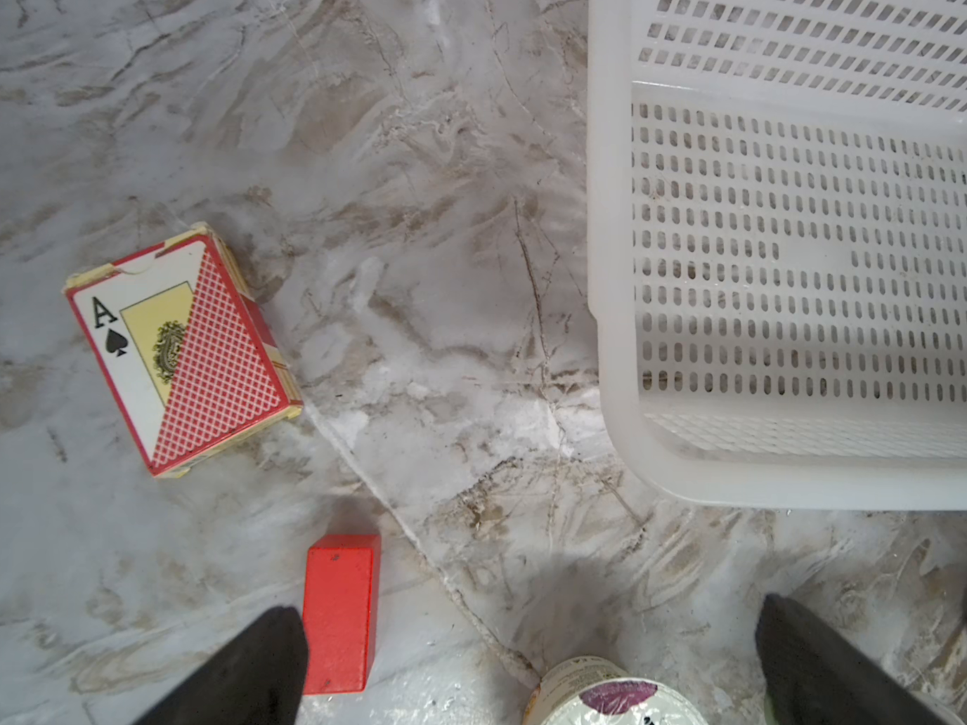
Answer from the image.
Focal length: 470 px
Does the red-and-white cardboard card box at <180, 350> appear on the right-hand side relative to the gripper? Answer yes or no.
No
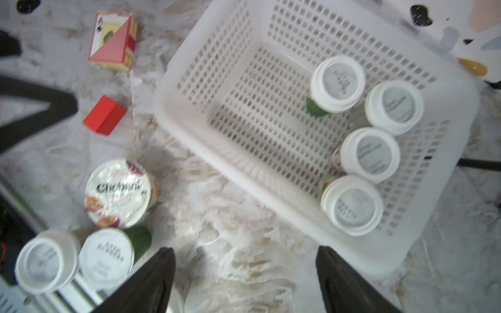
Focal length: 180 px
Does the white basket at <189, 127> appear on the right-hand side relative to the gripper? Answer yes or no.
No
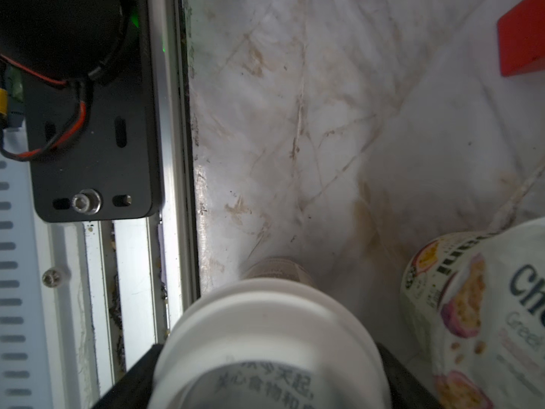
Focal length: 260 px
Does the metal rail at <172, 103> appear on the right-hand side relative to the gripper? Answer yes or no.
No
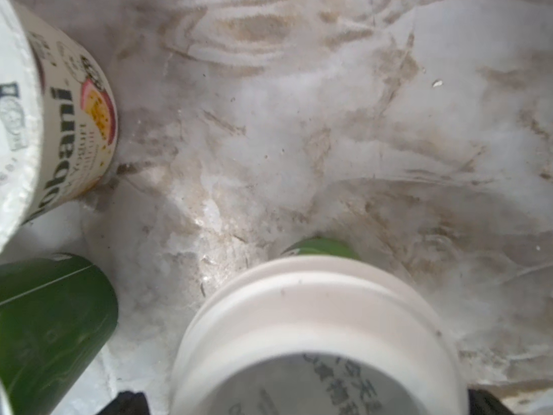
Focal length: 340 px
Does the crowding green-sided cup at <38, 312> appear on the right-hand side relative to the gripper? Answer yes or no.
No
